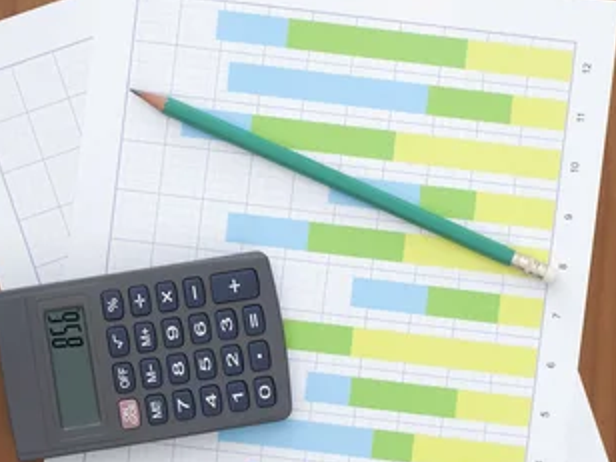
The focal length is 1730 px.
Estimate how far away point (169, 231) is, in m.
0.699
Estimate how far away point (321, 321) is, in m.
0.699
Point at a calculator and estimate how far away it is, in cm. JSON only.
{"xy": [143, 355], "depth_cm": 68.6}
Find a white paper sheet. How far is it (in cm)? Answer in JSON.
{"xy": [59, 89], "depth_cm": 69.6}
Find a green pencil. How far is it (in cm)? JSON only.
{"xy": [345, 183], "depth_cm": 69.1}
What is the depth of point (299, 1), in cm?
69.8
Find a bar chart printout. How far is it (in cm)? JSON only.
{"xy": [351, 325], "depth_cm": 69.9}
